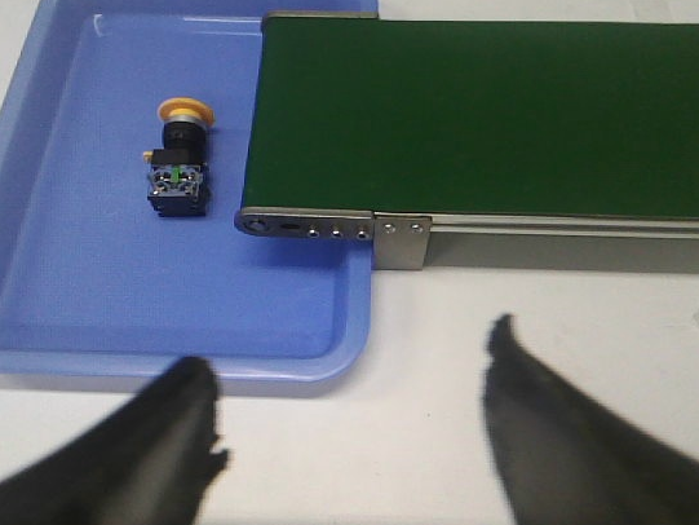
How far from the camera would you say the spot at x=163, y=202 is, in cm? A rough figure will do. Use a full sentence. In camera coordinates, the spot at x=163, y=202 has a depth of 42 cm.
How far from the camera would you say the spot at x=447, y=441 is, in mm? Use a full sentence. In this image, the depth of the spot at x=447, y=441 is roughly 370 mm.
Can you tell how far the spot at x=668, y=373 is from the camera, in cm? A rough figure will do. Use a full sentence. Seen from the camera, the spot at x=668, y=373 lies at a depth of 38 cm.
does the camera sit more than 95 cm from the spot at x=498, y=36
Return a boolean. false
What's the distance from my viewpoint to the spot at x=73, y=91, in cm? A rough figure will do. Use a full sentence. From where the picture was taken, the spot at x=73, y=91 is about 48 cm away.
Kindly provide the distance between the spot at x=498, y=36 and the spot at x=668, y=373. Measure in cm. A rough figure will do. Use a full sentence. The 3D distance between the spot at x=498, y=36 and the spot at x=668, y=373 comes to 23 cm.
